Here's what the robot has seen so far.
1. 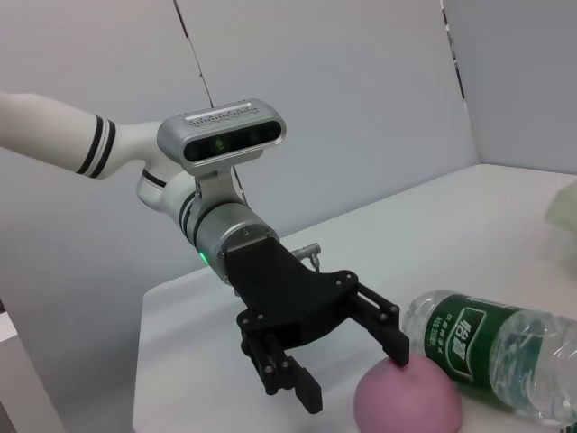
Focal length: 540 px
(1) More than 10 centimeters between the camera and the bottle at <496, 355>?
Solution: Yes
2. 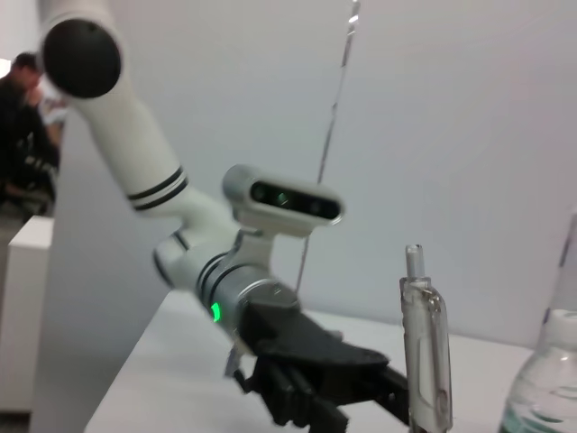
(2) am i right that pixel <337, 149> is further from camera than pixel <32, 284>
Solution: No
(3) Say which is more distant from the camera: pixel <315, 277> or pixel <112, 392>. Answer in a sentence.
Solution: My answer is pixel <315, 277>.
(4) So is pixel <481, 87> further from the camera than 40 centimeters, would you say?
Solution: Yes
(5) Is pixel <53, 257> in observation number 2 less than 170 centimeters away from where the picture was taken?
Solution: Yes
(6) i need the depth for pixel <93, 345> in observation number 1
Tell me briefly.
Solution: Around 86.3 centimeters.
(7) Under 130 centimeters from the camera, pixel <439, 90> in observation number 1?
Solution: Yes
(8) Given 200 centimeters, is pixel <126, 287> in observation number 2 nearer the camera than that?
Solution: Yes
